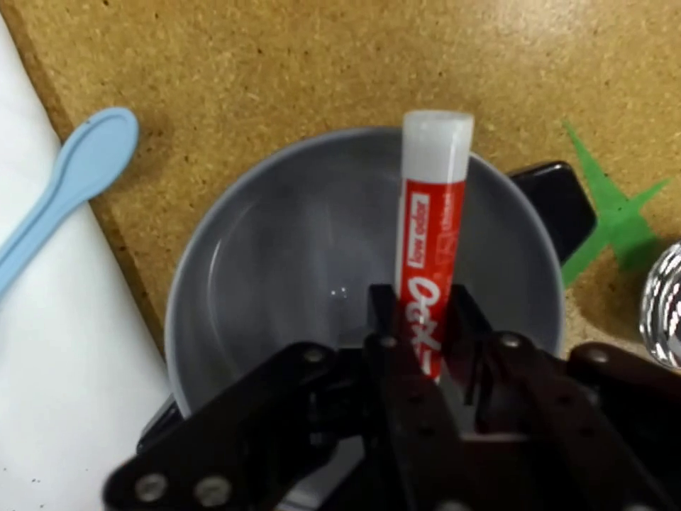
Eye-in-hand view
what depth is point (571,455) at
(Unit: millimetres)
83 millimeters

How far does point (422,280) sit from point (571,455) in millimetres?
73 millimeters

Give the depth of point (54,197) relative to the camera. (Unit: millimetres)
178 millimeters

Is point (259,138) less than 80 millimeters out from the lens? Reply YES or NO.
NO

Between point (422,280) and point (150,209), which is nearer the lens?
point (422,280)

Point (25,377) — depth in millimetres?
194 millimeters

